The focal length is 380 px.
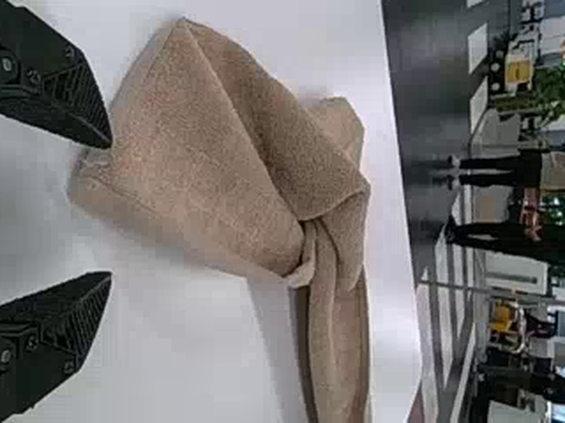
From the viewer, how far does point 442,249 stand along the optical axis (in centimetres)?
497.8

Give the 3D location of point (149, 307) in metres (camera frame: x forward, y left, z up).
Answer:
(0.277, 0.099, -0.072)

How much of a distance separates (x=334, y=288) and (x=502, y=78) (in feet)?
29.73

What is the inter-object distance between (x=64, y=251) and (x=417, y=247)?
4049mm

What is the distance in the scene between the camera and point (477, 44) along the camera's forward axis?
21.608ft

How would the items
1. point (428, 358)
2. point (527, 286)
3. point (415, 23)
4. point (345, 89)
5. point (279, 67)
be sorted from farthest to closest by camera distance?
point (527, 286)
point (428, 358)
point (415, 23)
point (345, 89)
point (279, 67)

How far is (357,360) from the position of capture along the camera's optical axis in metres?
0.44

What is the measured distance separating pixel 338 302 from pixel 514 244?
482.2cm

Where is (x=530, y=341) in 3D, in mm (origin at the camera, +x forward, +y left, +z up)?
(9892, -6061, -3193)

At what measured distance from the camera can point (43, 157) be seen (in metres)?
0.22

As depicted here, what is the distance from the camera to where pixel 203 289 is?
0.32 m

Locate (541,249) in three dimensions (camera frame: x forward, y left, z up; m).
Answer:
(4.347, -2.773, -0.410)

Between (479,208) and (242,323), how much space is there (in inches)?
303.94

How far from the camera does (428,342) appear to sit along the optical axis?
4527 millimetres

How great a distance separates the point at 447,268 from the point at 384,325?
16.804 ft

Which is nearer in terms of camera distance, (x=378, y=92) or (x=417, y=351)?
(x=378, y=92)

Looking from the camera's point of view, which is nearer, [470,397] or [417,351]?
[417,351]

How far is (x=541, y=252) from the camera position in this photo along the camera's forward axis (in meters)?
4.37

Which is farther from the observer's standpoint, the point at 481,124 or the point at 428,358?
the point at 481,124

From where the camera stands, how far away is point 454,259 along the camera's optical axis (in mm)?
5652

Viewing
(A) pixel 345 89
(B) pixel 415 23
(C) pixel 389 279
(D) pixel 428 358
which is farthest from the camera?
(D) pixel 428 358

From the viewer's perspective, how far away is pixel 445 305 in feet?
17.26

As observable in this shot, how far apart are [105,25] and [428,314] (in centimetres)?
476.1
